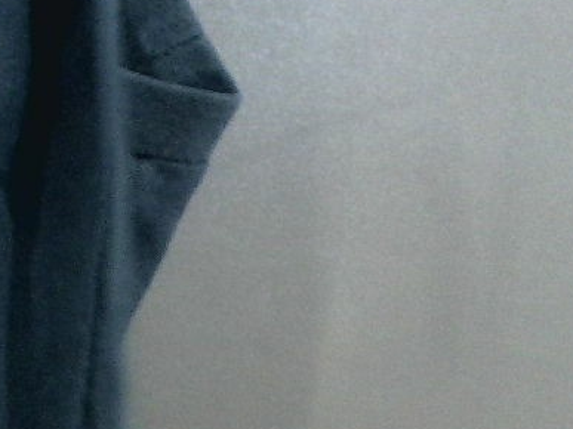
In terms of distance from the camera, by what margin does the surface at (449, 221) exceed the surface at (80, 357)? 0.041 m
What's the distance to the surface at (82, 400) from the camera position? 0.131 m
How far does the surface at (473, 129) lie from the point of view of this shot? 0.175 m
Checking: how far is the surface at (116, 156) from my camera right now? 0.132 m
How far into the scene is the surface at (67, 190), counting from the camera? 0.133 m
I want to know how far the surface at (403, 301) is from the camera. 0.169 m
